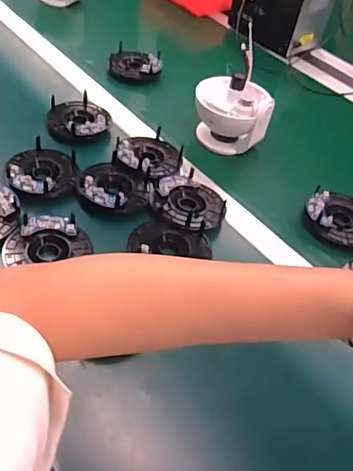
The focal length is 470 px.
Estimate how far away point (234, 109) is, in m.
0.695
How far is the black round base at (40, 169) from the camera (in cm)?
65.2
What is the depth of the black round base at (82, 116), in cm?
74.2
